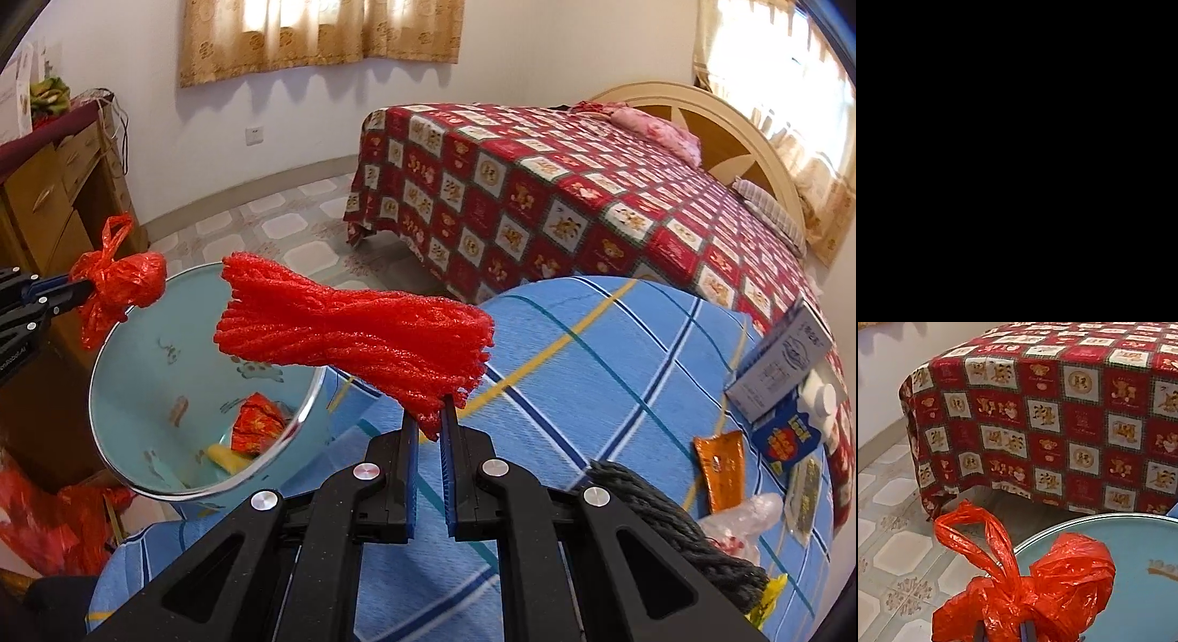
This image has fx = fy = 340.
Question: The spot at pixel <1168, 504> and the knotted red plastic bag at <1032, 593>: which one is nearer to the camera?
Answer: knotted red plastic bag at <1032, 593>

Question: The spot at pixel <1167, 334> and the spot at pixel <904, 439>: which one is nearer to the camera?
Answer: spot at pixel <1167, 334>

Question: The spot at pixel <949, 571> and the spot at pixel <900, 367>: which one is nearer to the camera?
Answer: spot at pixel <949, 571>

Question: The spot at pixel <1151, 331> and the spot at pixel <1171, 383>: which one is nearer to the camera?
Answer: spot at pixel <1171, 383>

